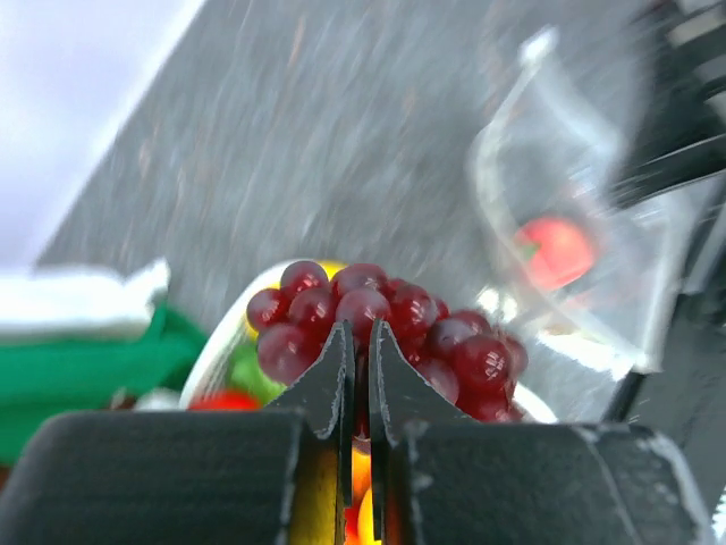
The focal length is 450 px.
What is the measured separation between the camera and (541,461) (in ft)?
0.105

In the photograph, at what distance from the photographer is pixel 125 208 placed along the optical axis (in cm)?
58.5

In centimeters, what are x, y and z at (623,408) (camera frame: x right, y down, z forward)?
(27.8, 14.6, 48.2)

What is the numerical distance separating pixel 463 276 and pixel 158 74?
50.0cm

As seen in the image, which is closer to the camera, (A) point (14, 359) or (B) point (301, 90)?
(A) point (14, 359)

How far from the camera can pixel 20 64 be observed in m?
0.475

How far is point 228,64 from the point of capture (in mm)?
602

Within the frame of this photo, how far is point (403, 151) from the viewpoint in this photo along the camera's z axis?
1.819 feet

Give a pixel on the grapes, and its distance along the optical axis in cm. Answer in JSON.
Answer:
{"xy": [413, 309], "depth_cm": 16.7}

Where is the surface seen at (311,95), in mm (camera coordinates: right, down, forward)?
(-76, -233, 581)

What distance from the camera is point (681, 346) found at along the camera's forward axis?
483 mm

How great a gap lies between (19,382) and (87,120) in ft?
1.521

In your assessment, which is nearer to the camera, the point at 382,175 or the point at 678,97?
the point at 678,97

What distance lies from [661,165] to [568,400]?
29.7 cm

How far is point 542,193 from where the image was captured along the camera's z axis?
1.723ft

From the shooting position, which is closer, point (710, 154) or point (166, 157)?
point (710, 154)

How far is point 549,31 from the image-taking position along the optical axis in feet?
1.831

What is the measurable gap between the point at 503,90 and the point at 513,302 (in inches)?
10.47
